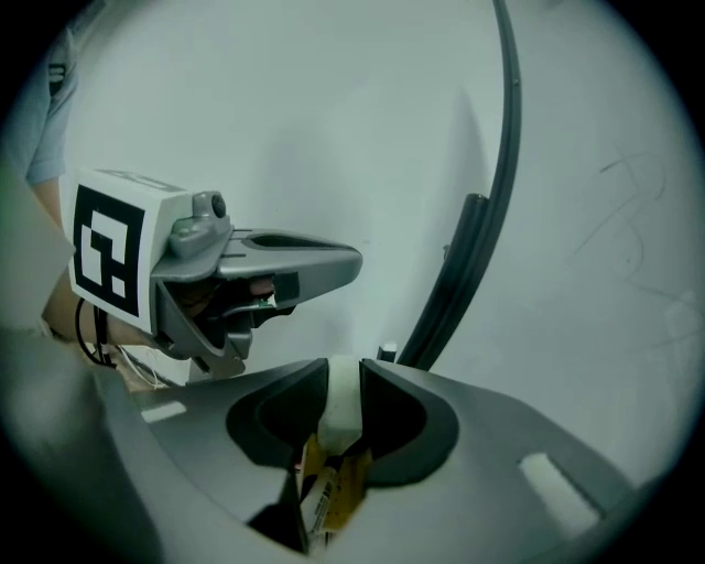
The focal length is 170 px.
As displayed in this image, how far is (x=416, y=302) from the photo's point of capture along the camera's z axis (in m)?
0.413

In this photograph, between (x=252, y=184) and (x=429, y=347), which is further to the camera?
(x=252, y=184)

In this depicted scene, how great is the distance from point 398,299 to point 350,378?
12.85 inches

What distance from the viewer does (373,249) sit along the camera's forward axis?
0.364 m

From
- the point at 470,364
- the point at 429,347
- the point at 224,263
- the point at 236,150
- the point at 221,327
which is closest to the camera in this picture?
the point at 224,263

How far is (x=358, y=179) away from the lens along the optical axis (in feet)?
1.018

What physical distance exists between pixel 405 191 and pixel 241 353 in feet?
1.246

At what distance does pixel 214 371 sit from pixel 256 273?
3.95 inches

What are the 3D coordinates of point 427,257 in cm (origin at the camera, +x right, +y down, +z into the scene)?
(17.9, -5.7, 37.1)

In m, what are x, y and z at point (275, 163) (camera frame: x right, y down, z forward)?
(-0.162, -0.250, 0.292)

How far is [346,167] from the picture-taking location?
0.301m

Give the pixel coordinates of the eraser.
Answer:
(340, 410)

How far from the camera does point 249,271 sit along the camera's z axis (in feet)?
0.265

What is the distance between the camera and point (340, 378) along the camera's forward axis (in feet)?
0.339

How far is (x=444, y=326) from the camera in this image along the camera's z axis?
0.136m

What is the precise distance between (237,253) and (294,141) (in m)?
0.337

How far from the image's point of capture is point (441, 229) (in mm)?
347
